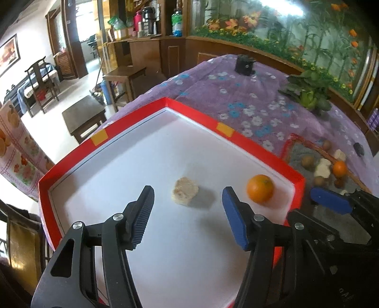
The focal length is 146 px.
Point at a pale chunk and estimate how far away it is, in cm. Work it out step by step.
Pixel: (185, 194)
Endpoints: (176, 203), (191, 180)
Size in pixels = sqrt((191 - 176)^2 + (203 - 180)^2) = 27 px
Physical size: about 2.9 cm
Distance = focal length * physical size / size in pixels = 146 * 2.9 / 27 = 15.7 cm
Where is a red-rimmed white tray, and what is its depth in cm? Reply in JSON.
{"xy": [239, 136], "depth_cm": 19.4}
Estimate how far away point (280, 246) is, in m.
0.06
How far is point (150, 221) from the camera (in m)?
0.14
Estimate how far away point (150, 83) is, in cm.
105.4
